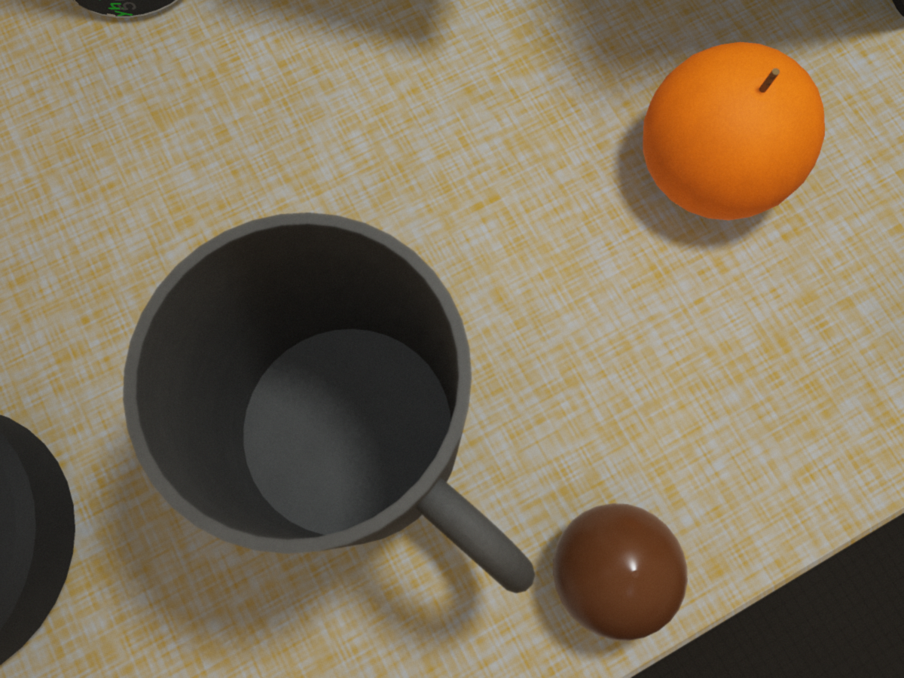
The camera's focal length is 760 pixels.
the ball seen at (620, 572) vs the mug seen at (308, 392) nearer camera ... the ball
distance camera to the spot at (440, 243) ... 299 millimetres
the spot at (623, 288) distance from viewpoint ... 295 millimetres
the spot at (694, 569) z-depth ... 270 millimetres
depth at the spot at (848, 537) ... 274 millimetres
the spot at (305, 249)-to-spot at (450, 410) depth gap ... 72 millimetres
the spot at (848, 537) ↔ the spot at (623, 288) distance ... 120 millimetres
